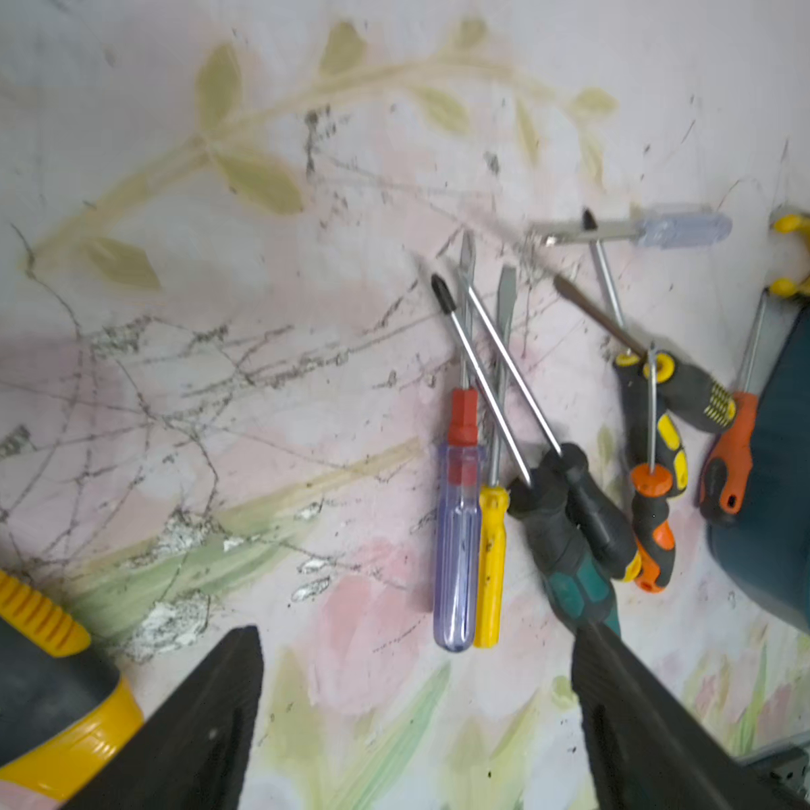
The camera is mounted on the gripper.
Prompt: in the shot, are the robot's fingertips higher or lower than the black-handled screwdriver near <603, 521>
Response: In the shot, the robot's fingertips appear lower than the black-handled screwdriver near <603, 521>.

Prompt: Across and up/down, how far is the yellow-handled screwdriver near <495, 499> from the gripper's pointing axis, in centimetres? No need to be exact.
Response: In gripper coordinates, pointing the fingers straight at the yellow-handled screwdriver near <495, 499> calls for a shift of 3cm to the right and 4cm down.

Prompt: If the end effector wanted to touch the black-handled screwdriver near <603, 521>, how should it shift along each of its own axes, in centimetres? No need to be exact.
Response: Measured from the fingertips in the end effector's frame, the black-handled screwdriver near <603, 521> lies 9cm to the right, 7cm down and 12cm forward.

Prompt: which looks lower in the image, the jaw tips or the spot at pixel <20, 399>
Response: In the image, the jaw tips appear lower than the spot at pixel <20, 399>.

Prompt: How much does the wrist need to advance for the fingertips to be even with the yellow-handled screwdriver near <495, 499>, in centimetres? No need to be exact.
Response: Approximately 10cm.

